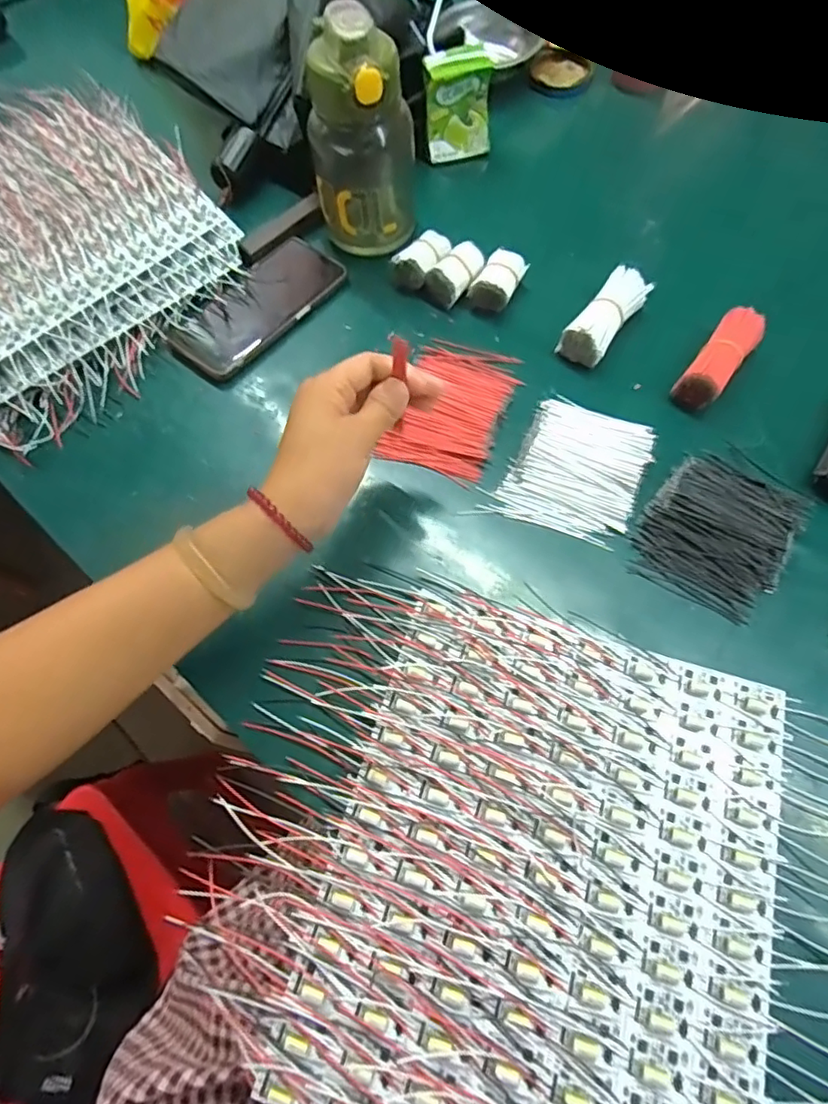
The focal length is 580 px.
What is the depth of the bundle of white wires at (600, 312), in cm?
49.8
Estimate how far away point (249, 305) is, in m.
0.524
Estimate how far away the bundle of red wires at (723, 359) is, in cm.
47.6
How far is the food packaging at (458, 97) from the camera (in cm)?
58.1
